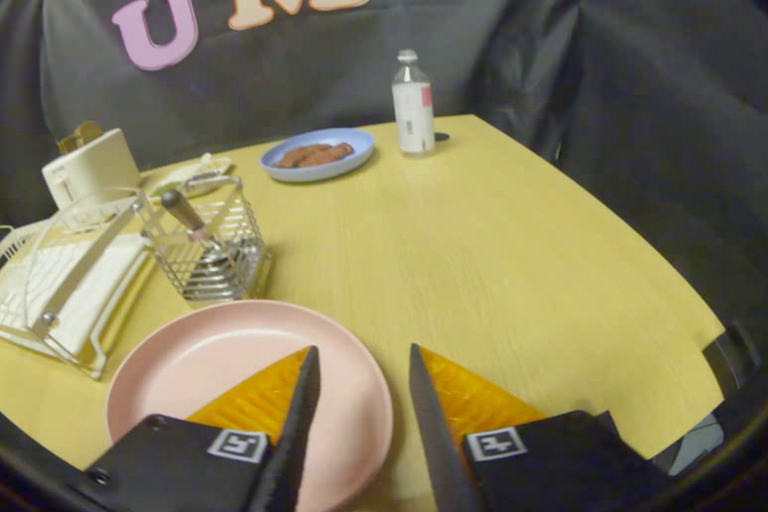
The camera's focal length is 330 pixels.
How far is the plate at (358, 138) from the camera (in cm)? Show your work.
Real span ≈ 19.9 cm
Edge pixels: (262, 166), (373, 144)
Span in the image = √((373 − 262)² + (166 − 144)²) = 113 px
Depth = focal length × real span ÷ span in the image = 330 × 19.9 ÷ 113 = 58.1 cm
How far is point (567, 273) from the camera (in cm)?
26.5
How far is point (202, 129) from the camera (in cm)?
78.2
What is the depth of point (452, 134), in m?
0.601
